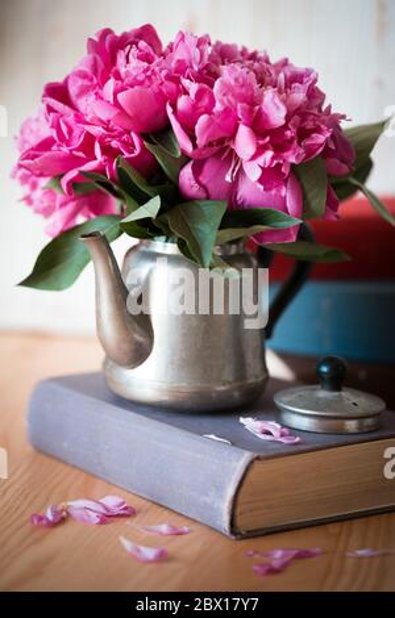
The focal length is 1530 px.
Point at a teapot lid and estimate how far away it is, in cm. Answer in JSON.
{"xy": [329, 404], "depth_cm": 98.6}
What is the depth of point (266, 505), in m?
0.95
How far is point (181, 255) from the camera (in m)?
1.01
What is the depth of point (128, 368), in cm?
103.2
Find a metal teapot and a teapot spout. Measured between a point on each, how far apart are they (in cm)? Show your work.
Metal teapot: pixel (177, 337), depth ≈ 101.6 cm
Teapot spout: pixel (113, 309), depth ≈ 100.8 cm
Offset across the image ≈ 4.6 cm
Depth offset = 101.6 - 100.8 = 0.8 cm
Distance = sqrt(offset across the image^2 + depth offset^2) = sqrt(4.6^2 + 0.8^2) = 4.7 cm
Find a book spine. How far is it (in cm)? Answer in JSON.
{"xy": [138, 454], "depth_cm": 101.3}
